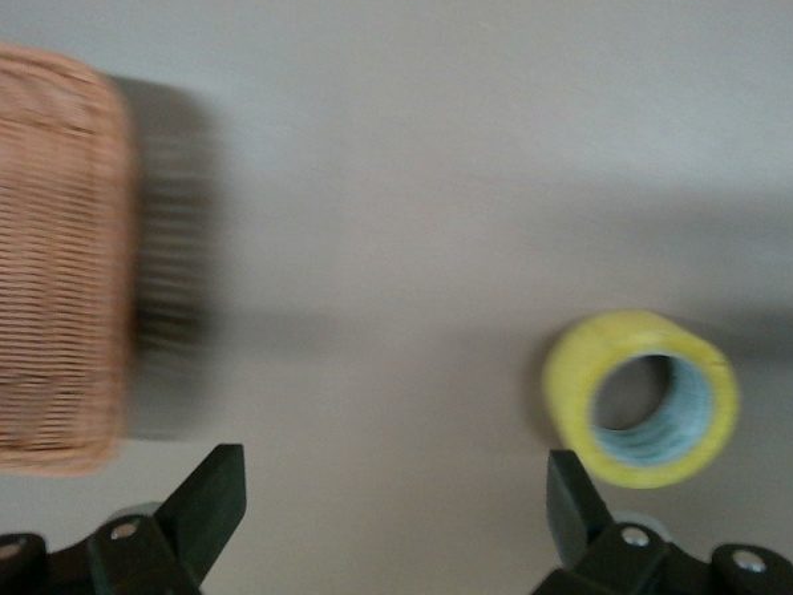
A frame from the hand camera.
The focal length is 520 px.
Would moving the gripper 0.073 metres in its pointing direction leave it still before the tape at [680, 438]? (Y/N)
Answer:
Y
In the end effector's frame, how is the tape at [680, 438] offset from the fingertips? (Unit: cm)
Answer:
Measured from the fingertips in the gripper's frame, the tape at [680, 438] lies 17.3 centimetres to the right, 5.4 centimetres down and 16.3 centimetres forward.
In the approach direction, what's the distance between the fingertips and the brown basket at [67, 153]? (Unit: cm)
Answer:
17.7 centimetres from the fingertips.
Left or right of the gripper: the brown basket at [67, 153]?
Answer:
The brown basket at [67, 153]? left.
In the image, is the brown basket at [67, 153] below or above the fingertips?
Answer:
The brown basket at [67, 153] appears above the fingertips in the image.
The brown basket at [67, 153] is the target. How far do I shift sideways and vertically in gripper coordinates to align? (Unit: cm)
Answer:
It's 22.4 centimetres to the left and 13.0 centimetres up.
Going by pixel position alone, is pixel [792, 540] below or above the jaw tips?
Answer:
In the 2D image, pixel [792, 540] is below the jaw tips.
